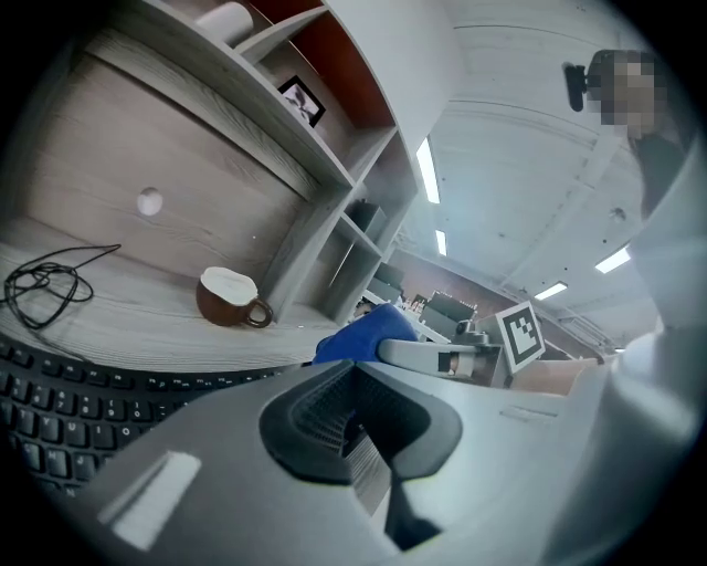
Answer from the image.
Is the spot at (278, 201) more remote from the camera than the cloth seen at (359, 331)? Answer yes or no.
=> yes
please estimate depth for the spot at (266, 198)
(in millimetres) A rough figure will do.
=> 327 millimetres
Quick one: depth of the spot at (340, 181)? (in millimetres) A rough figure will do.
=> 324 millimetres
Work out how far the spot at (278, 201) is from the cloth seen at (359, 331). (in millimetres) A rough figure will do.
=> 343 millimetres
